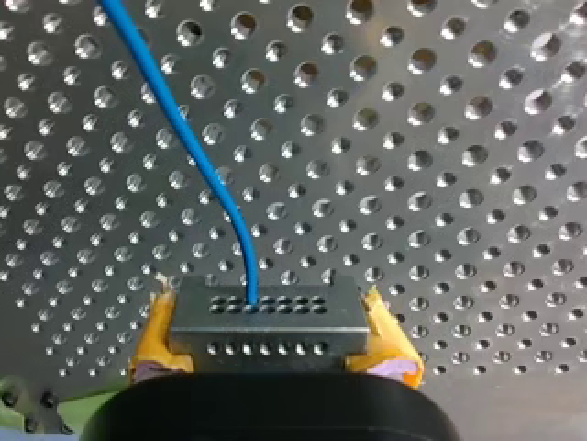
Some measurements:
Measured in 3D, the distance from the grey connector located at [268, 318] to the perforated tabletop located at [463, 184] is 139 millimeters.
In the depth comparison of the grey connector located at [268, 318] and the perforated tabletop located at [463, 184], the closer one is the grey connector.
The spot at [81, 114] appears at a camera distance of 222 millimeters.
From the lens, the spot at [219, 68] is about 206 millimeters away.
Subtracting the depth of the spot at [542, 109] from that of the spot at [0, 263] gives 71 millimeters.
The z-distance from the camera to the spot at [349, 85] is 206 millimeters.
